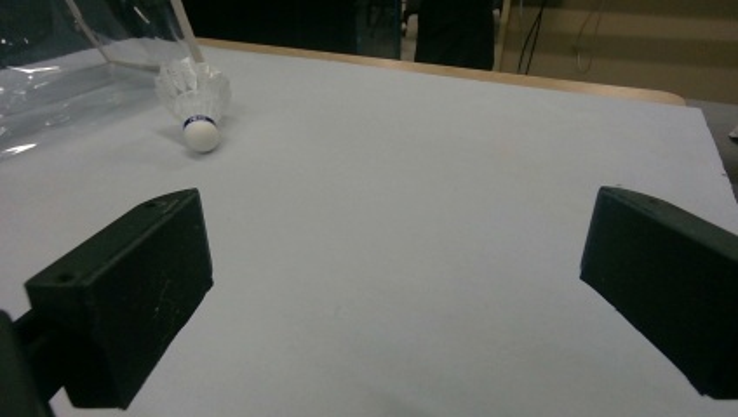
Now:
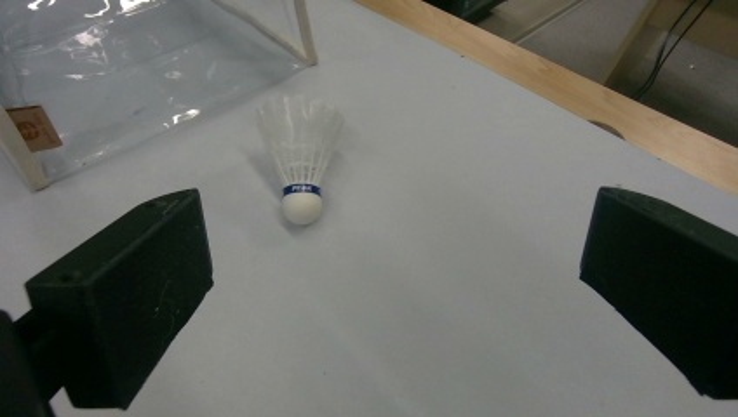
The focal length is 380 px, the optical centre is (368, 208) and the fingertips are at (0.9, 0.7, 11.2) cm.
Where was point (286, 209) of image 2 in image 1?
[188, 139]
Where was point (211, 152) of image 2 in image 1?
[122, 134]
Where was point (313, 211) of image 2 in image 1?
[212, 137]
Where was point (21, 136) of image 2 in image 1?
out of view
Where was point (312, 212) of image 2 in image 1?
[211, 137]
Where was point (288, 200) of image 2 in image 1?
[188, 130]
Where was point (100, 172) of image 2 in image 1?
[18, 160]
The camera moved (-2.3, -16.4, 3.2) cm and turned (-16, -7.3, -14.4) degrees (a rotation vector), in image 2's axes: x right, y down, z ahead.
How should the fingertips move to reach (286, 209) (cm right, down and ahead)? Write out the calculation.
Same point in image 1: (188, 139)
Lens distortion: small
Corrected for the turn = (188, 139) rotated by (16, 7.3, 14.4) degrees = (265, -13)
Disparity in y = -13 - 209 = -222 px
Pixels from centre = -13 - 208 = -221 px
Depth = (focal length * move down - pixels from centre * move ahead) / disparity = (380 * (-16.4) - (-221) * 3.2) / (-222) = (-6232 - (-707.2)) / (-222) = -5524.8 / (-222) = 24.9 cm
Right of the camera = (x - centre x) * depth / focal length = (286 - 368) * 24.9 / 380 = -5.4 cm
Down from the camera = (y - centre y) * depth / focal length = (209 - 208) * 24.9 / 380 = 0.1 cm
Offset = (right, down, depth) - fingertips = (-5.4, 0.1, 24.9) - (0.9, 0.7, 11.2) = (-6.3, -0.6, 13.7) cm
Between the fingers? no
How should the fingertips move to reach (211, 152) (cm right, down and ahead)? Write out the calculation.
Same point in image 1: (122, 134)
Lens distortion: small
Corrected for the turn = (122, 134) rotated by (16, 7.3, 14.4) degrees = (201, -34)
Disparity in y = -34 - 152 = -186 px
Pixels from centre = -34 - 208 = -242 px
Depth = (focal length * move down - pixels from centre * move ahead) / disparity = (380 * (-16.4) - (-242) * 3.2) / (-186) = (-6232 - (-774.4)) / (-186) = -5457.6 / (-186) = 29.3 cm
Right of the camera = (x - centre x) * depth / focal length = (211 - 368) * 29.3 / 380 = -12.1 cm
Down from the camera = (y - centre y) * depth / focal length = (152 - 208) * 29.3 / 380 = -4.3 cm
Offset = (right, down, depth) - fingertips = (-12.1, -4.3, 29.3) - (0.9, 0.7, 11.2) = (-13.0, -5.0, 18.1) cm
Between the fingers? no
